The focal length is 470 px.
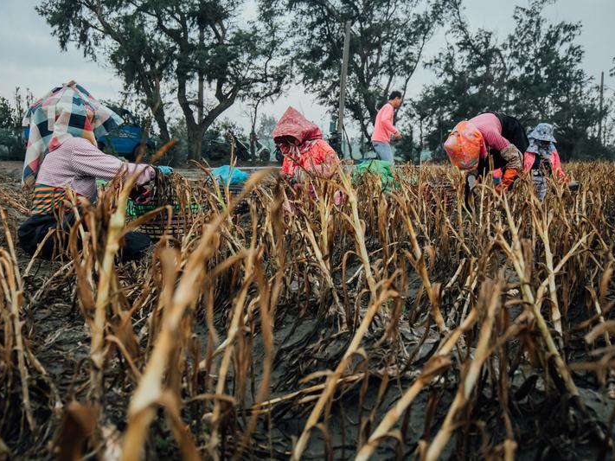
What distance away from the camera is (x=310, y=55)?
793 inches

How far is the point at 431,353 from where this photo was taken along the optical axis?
3.59 feet

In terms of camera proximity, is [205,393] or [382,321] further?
[382,321]

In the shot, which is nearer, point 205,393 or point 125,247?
point 205,393

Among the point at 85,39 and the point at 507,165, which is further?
the point at 85,39

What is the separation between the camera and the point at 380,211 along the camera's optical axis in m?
1.32

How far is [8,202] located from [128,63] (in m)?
13.7

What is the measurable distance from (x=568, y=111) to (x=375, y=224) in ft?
72.3

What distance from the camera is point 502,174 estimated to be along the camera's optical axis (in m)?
3.10

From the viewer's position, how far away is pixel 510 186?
3.04m

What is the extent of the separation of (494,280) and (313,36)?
2118 centimetres

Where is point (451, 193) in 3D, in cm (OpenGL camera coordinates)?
(108, 28, -351)

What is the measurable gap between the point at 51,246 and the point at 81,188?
35 cm

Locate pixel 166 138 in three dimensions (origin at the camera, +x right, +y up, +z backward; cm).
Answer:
(-475, 309, -1582)

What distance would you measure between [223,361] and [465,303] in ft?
2.62

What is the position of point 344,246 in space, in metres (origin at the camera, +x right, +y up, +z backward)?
(0.17, -0.07, -2.14)

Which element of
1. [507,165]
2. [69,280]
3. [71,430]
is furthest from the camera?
[507,165]

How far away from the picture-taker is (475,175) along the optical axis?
3.03 m

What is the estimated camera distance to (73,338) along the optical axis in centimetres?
142

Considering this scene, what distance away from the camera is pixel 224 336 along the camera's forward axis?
1.56m

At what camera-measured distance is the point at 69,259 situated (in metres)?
2.11

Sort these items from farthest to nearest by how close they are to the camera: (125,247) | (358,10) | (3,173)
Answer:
(358,10)
(3,173)
(125,247)

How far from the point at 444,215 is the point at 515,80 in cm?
2469
